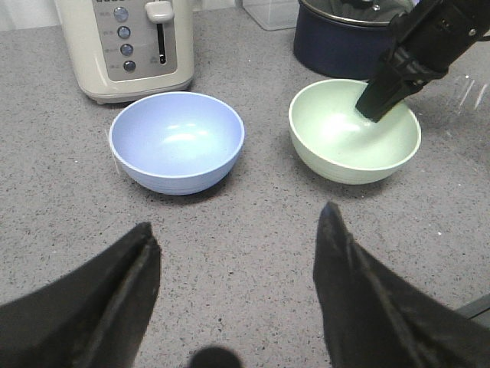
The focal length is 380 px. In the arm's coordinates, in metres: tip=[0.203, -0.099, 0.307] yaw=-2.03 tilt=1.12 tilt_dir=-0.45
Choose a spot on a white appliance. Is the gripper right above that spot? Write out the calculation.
White appliance: at (132, 46)
Where the gripper would land: below the picture
Error right in the picture ≈ -0.128 m
Error up in the picture ≈ 0.340 m
Picture right, in the arm's axes = (cos(yaw), sin(yaw)) = (cos(-2.03), sin(-2.03)) = (-0.443, -0.896)
Picture up, in the arm's axes = (-sin(yaw), cos(yaw)) = (0.896, -0.443)
Move = error right × picture right + error up × picture up = -0.128 × (-0.443, -0.896) + 0.340 × (0.896, -0.443) = (0.361, -0.036) m
New position = tip + move = (0.203, -0.099) + (0.361, -0.036) = (0.564, -0.135) m
Length of the move = √(0.361² + (-0.036)²) = 0.363 m
Lined up (within 0.02 m)? 0.363 ≥ 0.02, so no
